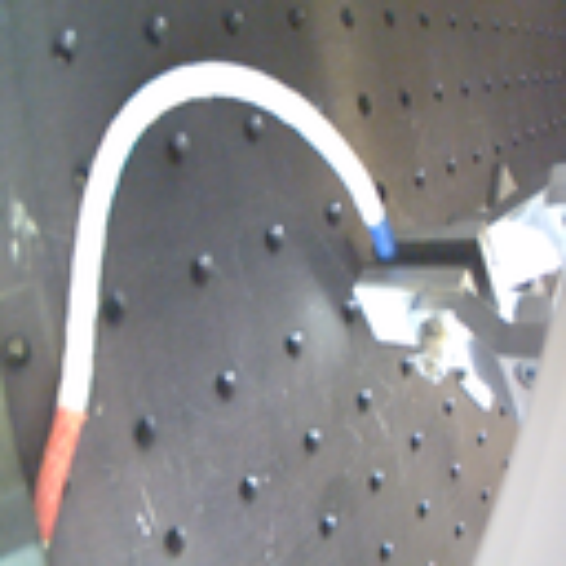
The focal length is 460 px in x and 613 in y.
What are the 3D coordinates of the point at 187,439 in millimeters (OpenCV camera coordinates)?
(-24, 31, 117)

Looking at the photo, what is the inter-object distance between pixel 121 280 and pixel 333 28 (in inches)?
3.81

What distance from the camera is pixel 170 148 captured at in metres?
0.115

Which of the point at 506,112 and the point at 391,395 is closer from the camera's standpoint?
the point at 391,395

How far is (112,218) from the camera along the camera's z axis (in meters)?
0.106

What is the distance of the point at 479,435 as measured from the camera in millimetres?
210

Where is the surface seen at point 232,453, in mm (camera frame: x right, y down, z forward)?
(-13, 36, 125)

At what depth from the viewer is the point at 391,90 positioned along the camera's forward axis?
0.551ft

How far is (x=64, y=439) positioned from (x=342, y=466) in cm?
9.2

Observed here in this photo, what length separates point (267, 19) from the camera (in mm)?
134

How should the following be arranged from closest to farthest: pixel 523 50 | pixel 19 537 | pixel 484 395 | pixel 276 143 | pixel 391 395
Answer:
pixel 19 537 → pixel 276 143 → pixel 391 395 → pixel 484 395 → pixel 523 50

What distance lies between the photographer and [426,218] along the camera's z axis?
0.589ft

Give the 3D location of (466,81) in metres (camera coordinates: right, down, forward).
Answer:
(0.090, -0.072, 0.203)

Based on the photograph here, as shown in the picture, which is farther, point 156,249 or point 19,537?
point 156,249

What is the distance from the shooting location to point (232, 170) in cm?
12.6

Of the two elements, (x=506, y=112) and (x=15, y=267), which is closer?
(x=15, y=267)

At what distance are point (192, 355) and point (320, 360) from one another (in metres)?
0.044

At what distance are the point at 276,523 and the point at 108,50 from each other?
4.35 inches

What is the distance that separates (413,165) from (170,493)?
12.6cm

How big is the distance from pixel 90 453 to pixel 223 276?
0.049m

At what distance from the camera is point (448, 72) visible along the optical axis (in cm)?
19.3

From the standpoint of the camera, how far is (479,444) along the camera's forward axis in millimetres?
208

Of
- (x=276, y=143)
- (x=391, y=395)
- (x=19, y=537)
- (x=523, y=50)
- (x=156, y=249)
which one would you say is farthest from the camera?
(x=523, y=50)
